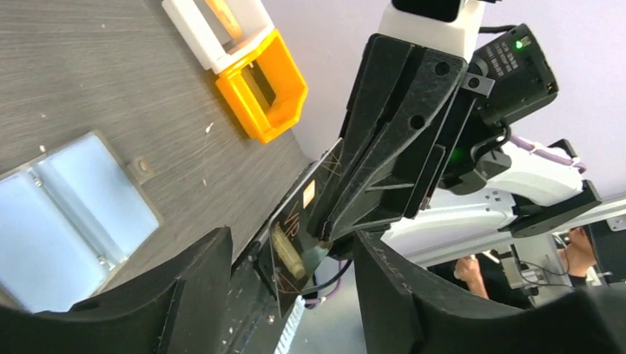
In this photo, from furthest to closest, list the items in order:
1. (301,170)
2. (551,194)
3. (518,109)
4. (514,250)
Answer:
(514,250) > (301,170) > (551,194) > (518,109)

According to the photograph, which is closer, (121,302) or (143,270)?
(121,302)

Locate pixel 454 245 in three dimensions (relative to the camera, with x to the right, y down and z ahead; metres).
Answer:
(0.294, 0.144, 0.787)

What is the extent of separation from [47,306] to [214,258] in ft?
0.616

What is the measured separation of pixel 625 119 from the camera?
0.684 m

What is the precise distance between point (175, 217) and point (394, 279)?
0.327m

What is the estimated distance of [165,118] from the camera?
0.420 meters

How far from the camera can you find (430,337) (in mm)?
65

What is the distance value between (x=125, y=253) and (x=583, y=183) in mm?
513

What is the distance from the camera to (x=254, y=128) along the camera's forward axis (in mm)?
556

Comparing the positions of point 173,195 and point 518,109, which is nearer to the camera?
point 518,109

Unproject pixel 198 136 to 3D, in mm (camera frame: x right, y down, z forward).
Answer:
(-144, -50, 465)

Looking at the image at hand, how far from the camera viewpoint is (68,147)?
0.924ft

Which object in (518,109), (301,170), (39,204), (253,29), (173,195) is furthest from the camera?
(301,170)

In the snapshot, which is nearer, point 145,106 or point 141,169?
point 141,169

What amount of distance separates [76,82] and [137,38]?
0.415ft

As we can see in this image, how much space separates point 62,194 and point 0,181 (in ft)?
0.139

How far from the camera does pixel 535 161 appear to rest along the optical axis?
0.420m

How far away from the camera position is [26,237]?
235 millimetres

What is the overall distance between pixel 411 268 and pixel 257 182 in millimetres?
472

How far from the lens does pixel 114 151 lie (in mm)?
334

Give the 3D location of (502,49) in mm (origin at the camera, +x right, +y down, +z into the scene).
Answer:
(133, -90, 272)

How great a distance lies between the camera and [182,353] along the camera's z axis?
84 mm
